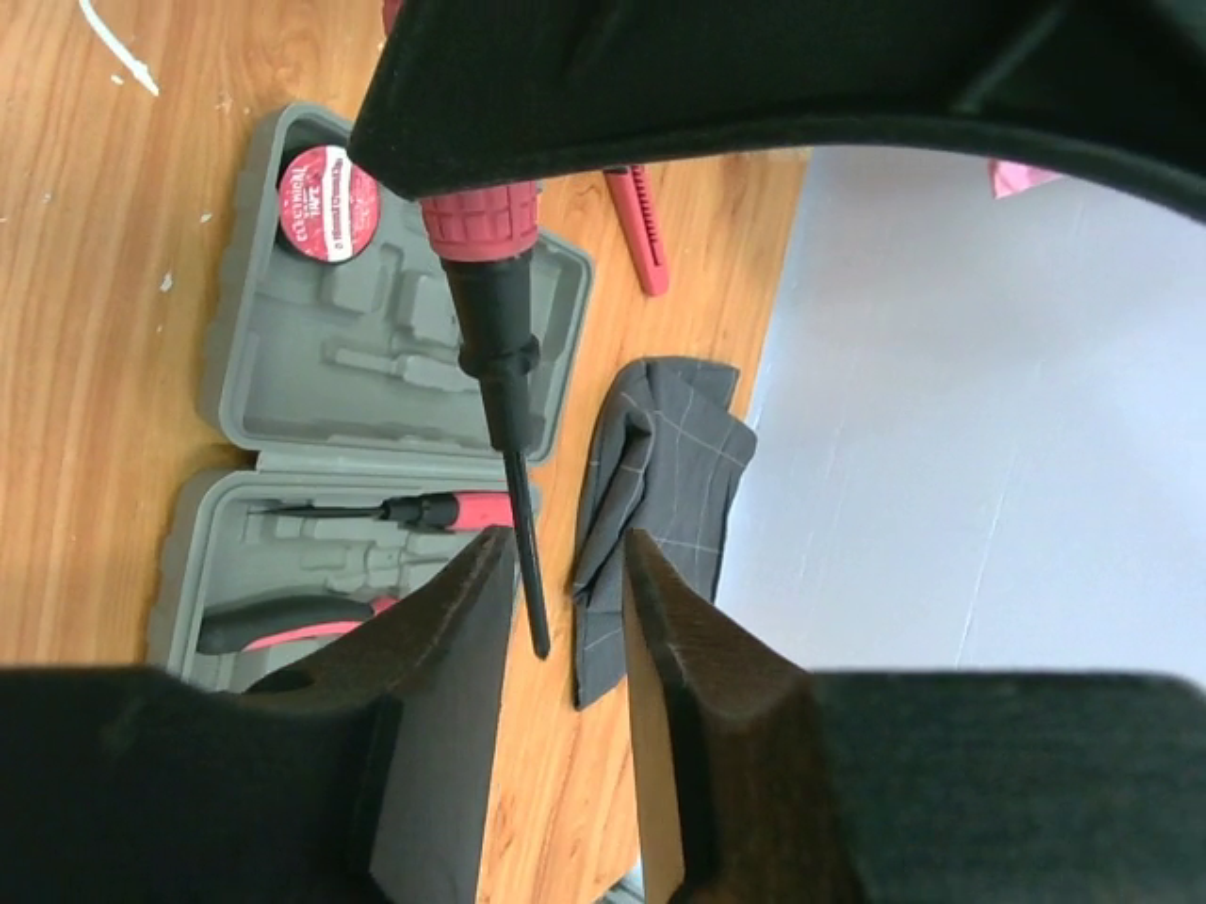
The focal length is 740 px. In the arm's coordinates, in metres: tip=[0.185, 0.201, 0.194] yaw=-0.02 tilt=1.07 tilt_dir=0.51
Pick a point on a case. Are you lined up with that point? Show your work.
Case: at (332, 377)
Going straight down, the gripper lands at: (113, 388)
Offset right in the picture ≈ 0.079 m
Offset up in the picture ≈ -0.016 m
Picture right, in the arm's axes = (cos(yaw), sin(yaw)) = (cos(-0.02), sin(-0.02)) = (1.000, -0.020)
Picture up, in the arm's axes = (-sin(yaw), cos(yaw)) = (0.020, 1.000)
Move = offset right · picture right + offset up · picture up = 0.079 · (1.000, -0.020) + (-0.016) · (0.020, 1.000) = (0.079, -0.018) m
New position = tip + move = (0.185, 0.201) + (0.079, -0.018) = (0.264, 0.183) m
Distance to move = √(0.079² + (-0.018)²) = 0.081 m
Lined up (within 0.02 m)? 0.081 ≥ 0.02, so no
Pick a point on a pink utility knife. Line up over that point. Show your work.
Pink utility knife: at (647, 262)
Going straight down, the gripper lands at: (113, 388)
Offset right in the picture ≈ 0.326 m
Offset up in the picture ≈ -0.003 m
Picture right, in the arm's axes = (cos(yaw), sin(yaw)) = (cos(-0.02), sin(-0.02)) = (1.000, -0.020)
Picture up, in the arm's axes = (-sin(yaw), cos(yaw)) = (0.020, 1.000)
Move = offset right · picture right + offset up · picture up = 0.326 · (1.000, -0.020) + (-0.003) · (0.020, 1.000) = (0.326, -0.010) m
New position = tip + move = (0.185, 0.201) + (0.326, -0.010) = (0.511, 0.191) m
Distance to move = √(0.326² + (-0.010)²) = 0.326 m
Lined up before the move (within 0.02 m)? 0.326 ≥ 0.02, so no
